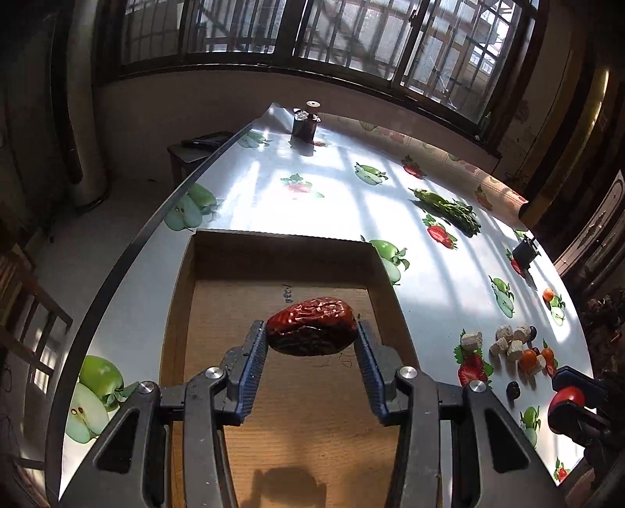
How long is the large dried date, measured along its longest visible side? Answer in a sentence. The estimate for the length of the large dried date is 2 in.
Which of the large dried date and the cardboard box is at the greater distance from the camera? Answer in a sentence. Between the large dried date and the cardboard box, the greater distance from the camera belongs to the cardboard box.
How far is the cardboard box at (x=311, y=443) away from the large dried date at (x=315, y=327)? Answer in a sentence. The 3D distance between the cardboard box at (x=311, y=443) and the large dried date at (x=315, y=327) comes to 5 in.
